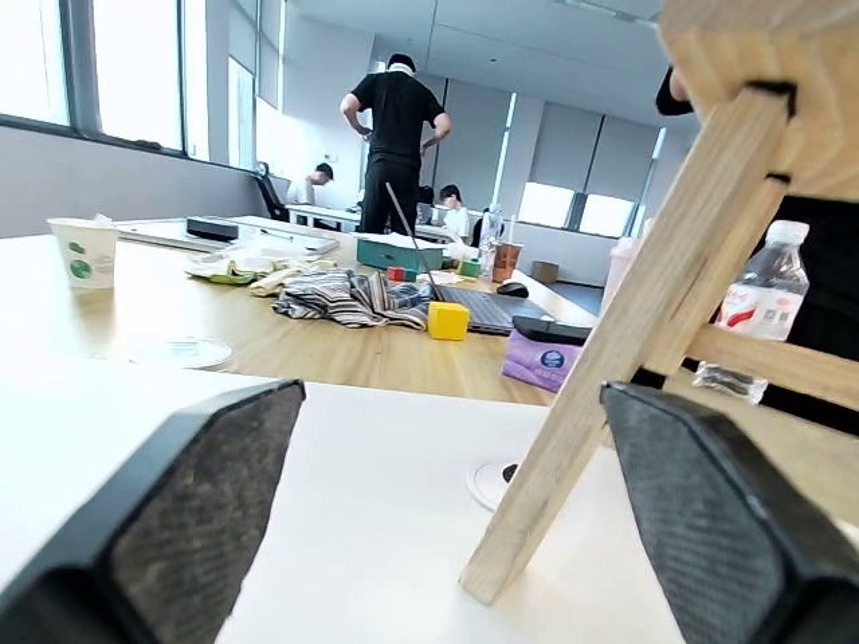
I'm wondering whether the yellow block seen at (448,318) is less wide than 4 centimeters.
no
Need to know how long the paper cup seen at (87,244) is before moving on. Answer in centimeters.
approximately 8.1 centimeters
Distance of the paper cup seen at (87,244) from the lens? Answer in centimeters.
approximately 48.7 centimeters
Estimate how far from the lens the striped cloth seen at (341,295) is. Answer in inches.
approximately 21.9 inches
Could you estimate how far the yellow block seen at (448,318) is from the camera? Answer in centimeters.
approximately 56.3 centimeters
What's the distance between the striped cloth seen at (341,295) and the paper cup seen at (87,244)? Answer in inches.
approximately 11.8 inches
